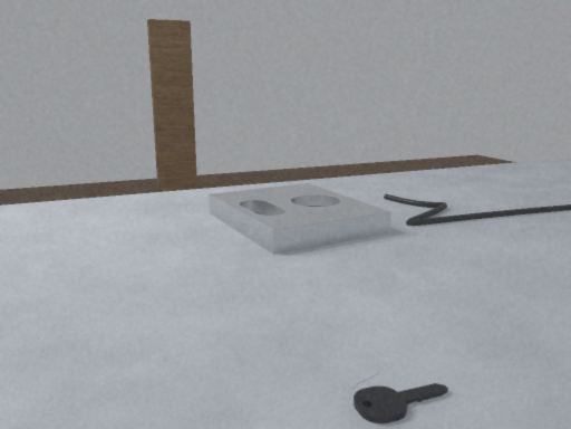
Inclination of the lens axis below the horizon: 15 degrees
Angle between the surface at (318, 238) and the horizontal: 90 degrees
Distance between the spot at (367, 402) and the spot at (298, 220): 0.208 m
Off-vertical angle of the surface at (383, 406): 90 degrees
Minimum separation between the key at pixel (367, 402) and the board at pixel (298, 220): 0.177 m
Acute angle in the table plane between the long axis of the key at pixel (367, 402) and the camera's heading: 70 degrees
